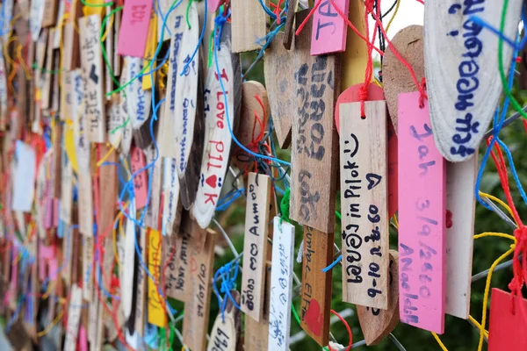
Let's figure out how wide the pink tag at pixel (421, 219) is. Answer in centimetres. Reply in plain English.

Around 3.1 cm across.

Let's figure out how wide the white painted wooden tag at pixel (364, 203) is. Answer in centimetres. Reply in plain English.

Around 3.4 cm across.

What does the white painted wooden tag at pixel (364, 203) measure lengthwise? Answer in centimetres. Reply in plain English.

Approximately 14.9 cm.

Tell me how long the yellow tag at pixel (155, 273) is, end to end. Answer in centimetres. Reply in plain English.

I'd guess 11.3 cm.

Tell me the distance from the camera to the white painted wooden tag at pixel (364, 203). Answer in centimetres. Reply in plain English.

53.8 cm, roughly.

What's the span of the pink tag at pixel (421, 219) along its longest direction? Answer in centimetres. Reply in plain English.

Around 16.5 cm long.

